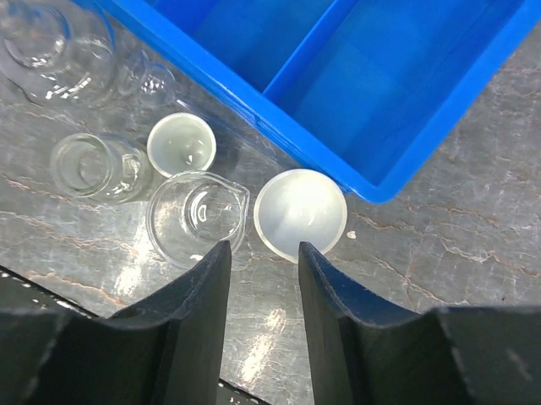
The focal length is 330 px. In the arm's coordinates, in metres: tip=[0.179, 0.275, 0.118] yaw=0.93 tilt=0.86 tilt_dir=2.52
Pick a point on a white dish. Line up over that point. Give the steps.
White dish: pixel (301, 213)
Where the gripper would land: (268, 232)
Gap right in the image ≈ 0.023 m
Gap up in the image ≈ 0.014 m
Image right, in the arm's axes = (cos(yaw), sin(yaw)) = (cos(0.93), sin(0.93)) = (0.598, 0.802)
Image up, in the arm's axes = (-sin(yaw), cos(yaw)) = (-0.802, 0.598)
Move = gap right × image right + gap up × image up = 0.023 × (0.598, 0.802) + 0.014 × (-0.802, 0.598) = (0.003, 0.027) m
Target = tip + move = (0.179, 0.275) + (0.003, 0.027) = (0.182, 0.302) m
Length of the move = √(0.003² + 0.027²) = 0.027 m
Lined up before moving (within 0.02 m)? 0.027 ≥ 0.02, so no
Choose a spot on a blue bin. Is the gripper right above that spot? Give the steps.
Blue bin: pixel (372, 93)
Where the gripper would land: (268, 232)
Gap right in the image ≈ 0.079 m
Gap up in the image ≈ 0.104 m
Image right, in the arm's axes = (cos(yaw), sin(yaw)) = (cos(0.93), sin(0.93)) = (0.598, 0.802)
Image up, in the arm's axes = (-sin(yaw), cos(yaw)) = (-0.802, 0.598)
Move = gap right × image right + gap up × image up = 0.079 × (0.598, 0.802) + 0.104 × (-0.802, 0.598) = (-0.036, 0.126) m
Target = tip + move = (0.179, 0.275) + (-0.036, 0.126) = (0.143, 0.401) m
Length of the move = √((-0.036)² + 0.126²) = 0.131 m
Lined up (within 0.02 m)? 0.131 ≥ 0.02, so no
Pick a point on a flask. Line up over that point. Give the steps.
Flask: pixel (46, 46)
Where the gripper would land: (268, 232)
Gap right in the image ≈ -0.130 m
Gap up in the image ≈ 0.115 m
Image right, in the arm's axes = (cos(yaw), sin(yaw)) = (cos(0.93), sin(0.93)) = (0.598, 0.802)
Image up, in the arm's axes = (-sin(yaw), cos(yaw)) = (-0.802, 0.598)
Move = gap right × image right + gap up × image up = -0.130 × (0.598, 0.802) + 0.115 × (-0.802, 0.598) = (-0.170, -0.035) m
Target = tip + move = (0.179, 0.275) + (-0.170, -0.035) = (0.009, 0.240) m
Length of the move = √((-0.170)² + (-0.035)²) = 0.174 m
Lined up before moving (within 0.02 m)? 0.174 ≥ 0.02, so no
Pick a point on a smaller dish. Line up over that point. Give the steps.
Smaller dish: pixel (181, 143)
Where the gripper would land: (268, 232)
Gap right in the image ≈ -0.065 m
Gap up in the image ≈ 0.066 m
Image right, in the arm's axes = (cos(yaw), sin(yaw)) = (cos(0.93), sin(0.93)) = (0.598, 0.802)
Image up, in the arm's axes = (-sin(yaw), cos(yaw)) = (-0.802, 0.598)
Move = gap right × image right + gap up × image up = -0.065 × (0.598, 0.802) + 0.066 × (-0.802, 0.598) = (-0.092, -0.013) m
Target = tip + move = (0.179, 0.275) + (-0.092, -0.013) = (0.087, 0.262) m
Length of the move = √((-0.092)² + (-0.013)²) = 0.093 m
Lined up before moving (within 0.02 m)? 0.093 ≥ 0.02, so no
